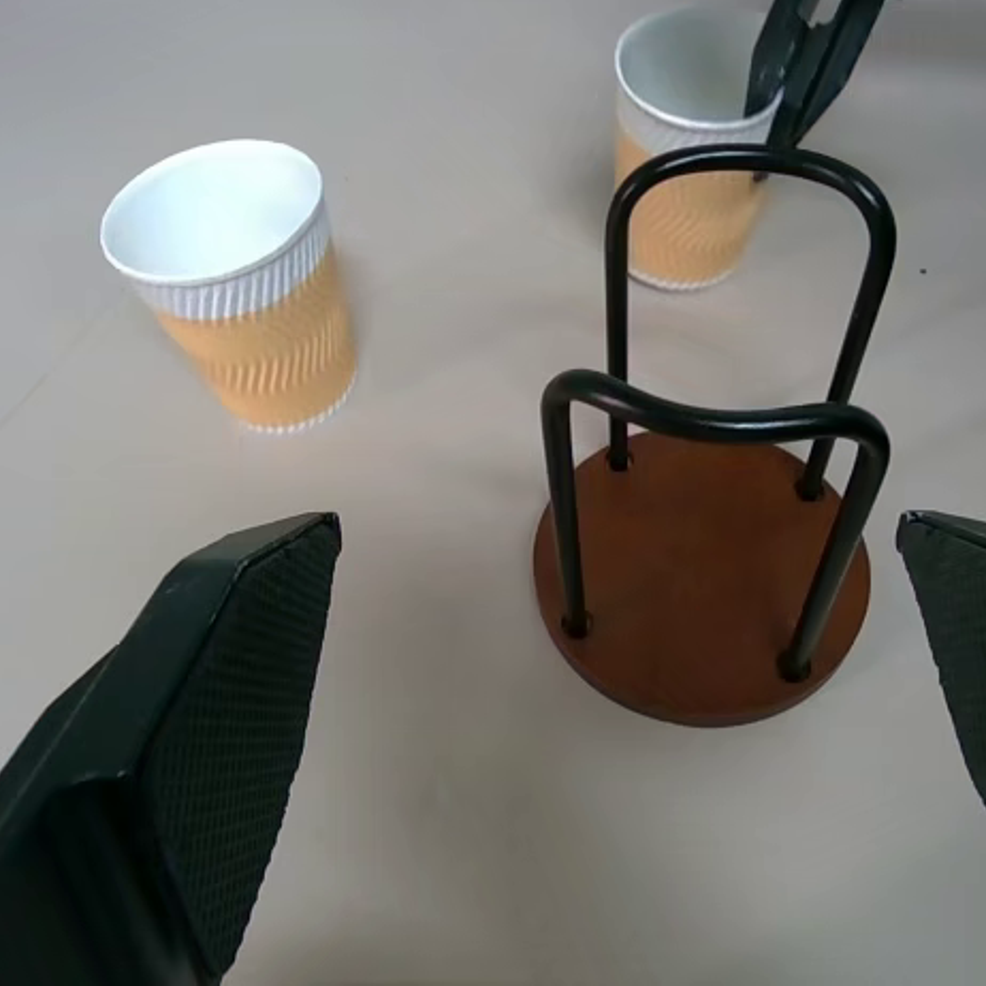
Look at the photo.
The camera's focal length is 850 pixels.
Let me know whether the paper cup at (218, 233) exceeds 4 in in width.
No.

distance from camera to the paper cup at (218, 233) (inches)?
Approx. 12 in.

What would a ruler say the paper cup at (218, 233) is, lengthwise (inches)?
Approx. 4 in.

